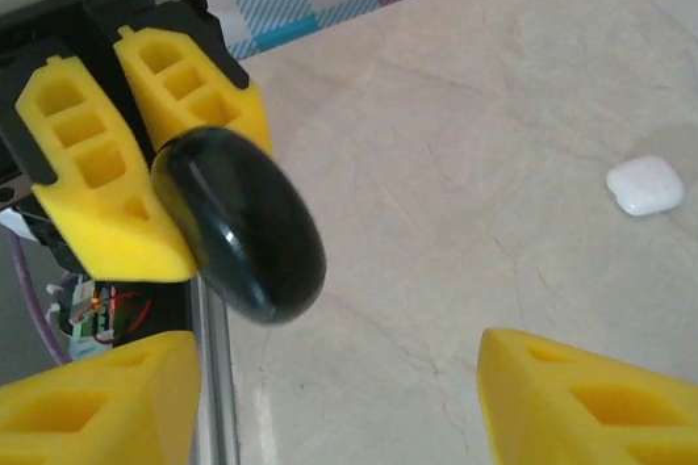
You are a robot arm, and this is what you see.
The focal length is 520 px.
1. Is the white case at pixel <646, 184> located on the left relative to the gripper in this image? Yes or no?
No
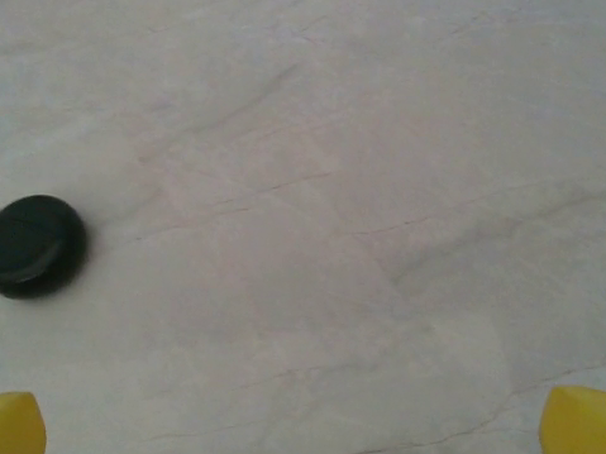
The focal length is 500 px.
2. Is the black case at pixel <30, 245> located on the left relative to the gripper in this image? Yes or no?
Yes
